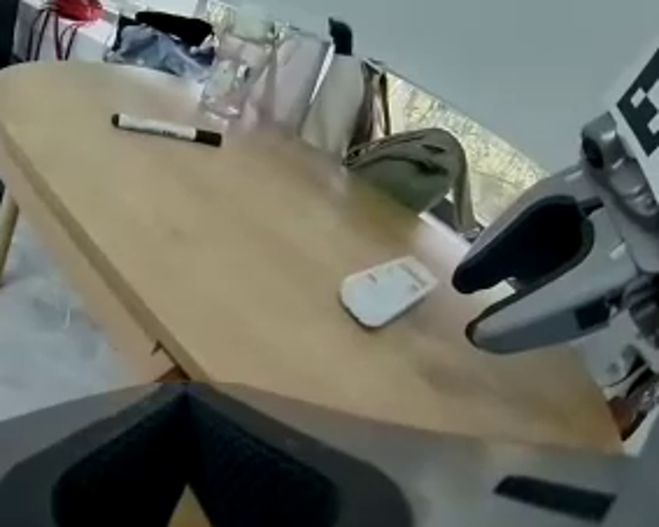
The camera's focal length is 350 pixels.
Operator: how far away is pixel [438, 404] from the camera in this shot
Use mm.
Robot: The depth is 282mm.
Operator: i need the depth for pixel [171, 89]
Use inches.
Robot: It's roughly 20.8in from the lens.
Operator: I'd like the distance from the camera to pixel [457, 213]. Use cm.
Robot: The depth is 75.1cm.
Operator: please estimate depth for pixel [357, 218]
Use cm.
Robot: Approximately 47.1cm.
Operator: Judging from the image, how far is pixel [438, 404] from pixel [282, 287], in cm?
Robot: About 15.0cm, straight-line.
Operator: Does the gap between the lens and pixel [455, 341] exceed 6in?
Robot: Yes.
